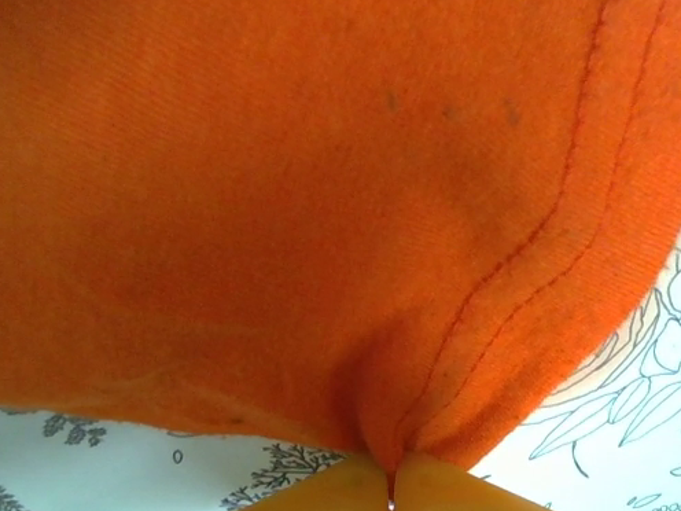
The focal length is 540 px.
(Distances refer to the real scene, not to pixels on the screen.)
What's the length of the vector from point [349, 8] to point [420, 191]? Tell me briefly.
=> It comes to 2.2 centimeters.
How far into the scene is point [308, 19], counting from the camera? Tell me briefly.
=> 5.6 centimeters.
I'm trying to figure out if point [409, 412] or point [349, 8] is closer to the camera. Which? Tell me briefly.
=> Point [349, 8] is closest.
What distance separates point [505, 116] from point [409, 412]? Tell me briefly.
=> Roughly 4.4 centimeters in a straight line.
